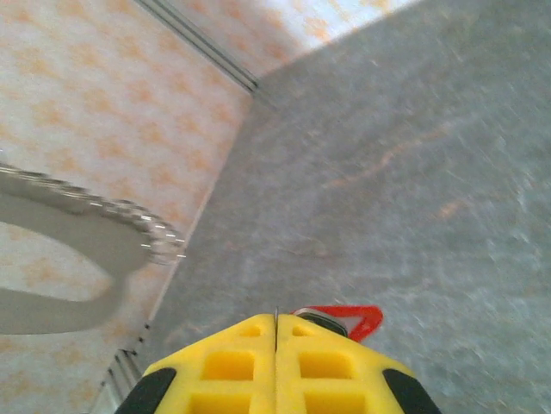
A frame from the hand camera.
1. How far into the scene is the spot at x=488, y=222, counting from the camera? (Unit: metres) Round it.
0.29
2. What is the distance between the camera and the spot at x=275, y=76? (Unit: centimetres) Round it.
78
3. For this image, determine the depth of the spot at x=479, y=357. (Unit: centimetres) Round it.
25
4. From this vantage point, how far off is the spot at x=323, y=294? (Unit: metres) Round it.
0.39
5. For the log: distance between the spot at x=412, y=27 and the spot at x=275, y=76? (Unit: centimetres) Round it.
36
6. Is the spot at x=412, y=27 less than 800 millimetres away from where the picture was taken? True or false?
true
